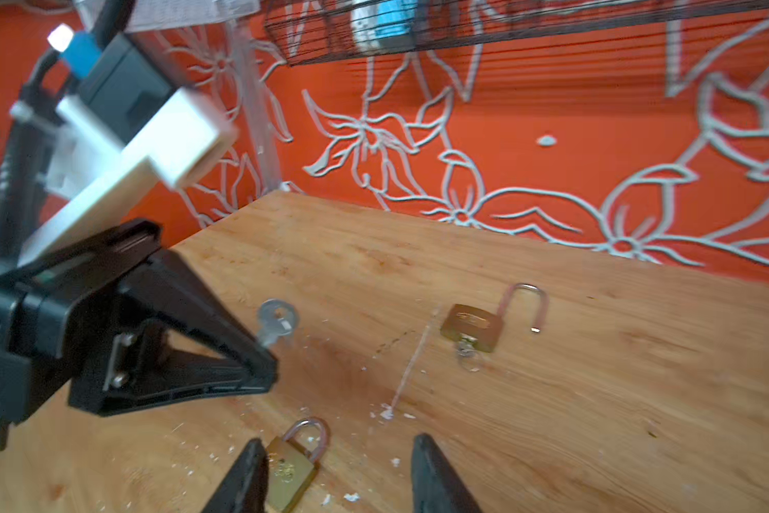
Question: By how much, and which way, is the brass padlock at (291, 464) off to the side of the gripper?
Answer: Something like 3.8 cm left.

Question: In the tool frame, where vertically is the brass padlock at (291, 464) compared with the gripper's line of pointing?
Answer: Go 19.3 cm down.

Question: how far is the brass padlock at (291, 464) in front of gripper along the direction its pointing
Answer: Approx. 12.6 cm.

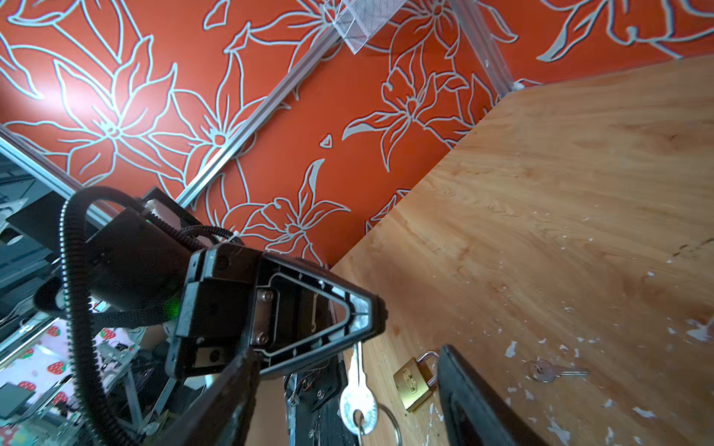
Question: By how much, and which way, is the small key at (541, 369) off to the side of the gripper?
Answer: Something like 20.1 cm right.

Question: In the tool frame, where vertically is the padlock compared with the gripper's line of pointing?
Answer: Go 24.7 cm down.

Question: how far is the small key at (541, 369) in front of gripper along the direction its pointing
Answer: Approx. 9.9 cm.

